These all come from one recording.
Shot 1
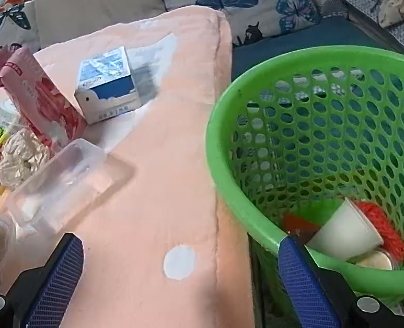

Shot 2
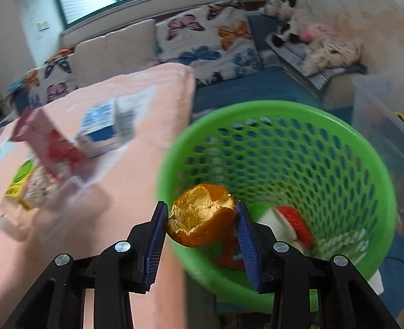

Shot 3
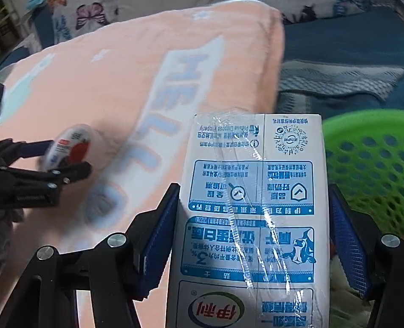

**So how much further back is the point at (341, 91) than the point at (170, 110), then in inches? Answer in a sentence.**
Subtracting the depth of the point at (170, 110) from that of the point at (341, 91) gives 11.7 inches.

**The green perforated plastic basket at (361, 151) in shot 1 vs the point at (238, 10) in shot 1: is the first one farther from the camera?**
no

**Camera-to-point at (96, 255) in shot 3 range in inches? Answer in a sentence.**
The point at (96, 255) in shot 3 appears at a camera distance of 2.9 inches.

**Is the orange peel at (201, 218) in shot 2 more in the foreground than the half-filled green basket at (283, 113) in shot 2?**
yes

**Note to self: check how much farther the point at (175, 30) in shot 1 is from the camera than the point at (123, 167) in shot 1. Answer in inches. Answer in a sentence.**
The additional distance from the camera to the point at (175, 30) in shot 1, beyond the point at (123, 167) in shot 1, is 9.3 inches.

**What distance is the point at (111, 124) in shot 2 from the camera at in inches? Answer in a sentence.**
Seen from the camera, the point at (111, 124) in shot 2 lies at a depth of 10.6 inches.

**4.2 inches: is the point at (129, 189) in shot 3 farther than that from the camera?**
yes

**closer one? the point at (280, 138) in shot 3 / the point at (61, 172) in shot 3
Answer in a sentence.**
Weighing the point at (280, 138) in shot 3 against the point at (61, 172) in shot 3 for camera distance, the nearer is the point at (280, 138) in shot 3.

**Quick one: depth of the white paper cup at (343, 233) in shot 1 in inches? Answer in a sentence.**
The white paper cup at (343, 233) in shot 1 appears at a camera distance of 13.3 inches.

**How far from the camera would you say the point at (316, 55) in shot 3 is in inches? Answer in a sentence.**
The point at (316, 55) in shot 3 sits 28.7 inches from the camera.

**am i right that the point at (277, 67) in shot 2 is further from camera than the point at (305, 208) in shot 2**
yes

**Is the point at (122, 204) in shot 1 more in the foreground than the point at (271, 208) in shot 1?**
yes

